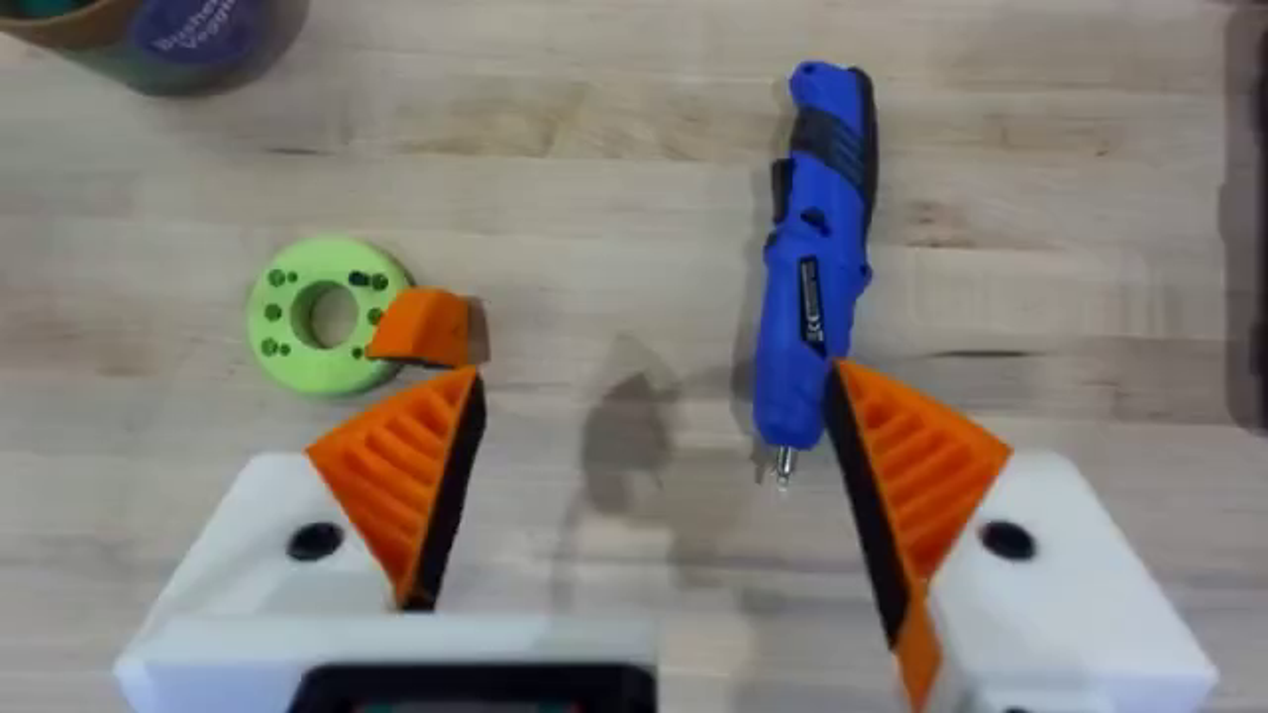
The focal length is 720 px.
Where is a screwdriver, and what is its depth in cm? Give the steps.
Location: (813, 246)
Opposite edges: (802, 449), (832, 64)
Size in the image = √((832 - 802)² + (449 - 64)²) = 386 px
True size ≈ 19.9 cm
Depth = focal length · true size / size in the image = 720 · 19.9 / 386 = 37.1 cm
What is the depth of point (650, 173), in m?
0.411
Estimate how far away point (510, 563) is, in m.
0.394
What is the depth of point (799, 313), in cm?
35.6
